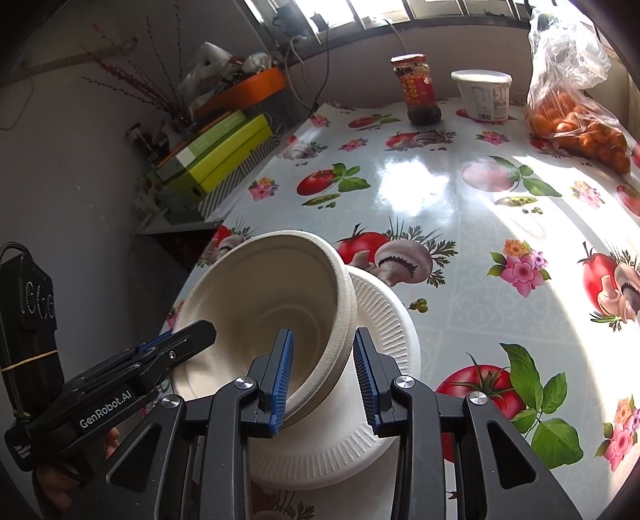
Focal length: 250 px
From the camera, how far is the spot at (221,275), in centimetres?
approx. 17.8 centimetres
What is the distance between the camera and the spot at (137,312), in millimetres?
approx. 858 millimetres
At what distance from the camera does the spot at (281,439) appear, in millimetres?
approx. 135 millimetres
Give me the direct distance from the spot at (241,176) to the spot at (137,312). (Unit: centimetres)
approx. 80.8 centimetres
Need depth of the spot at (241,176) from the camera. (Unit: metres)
approx. 0.534 metres
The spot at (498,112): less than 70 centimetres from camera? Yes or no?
yes
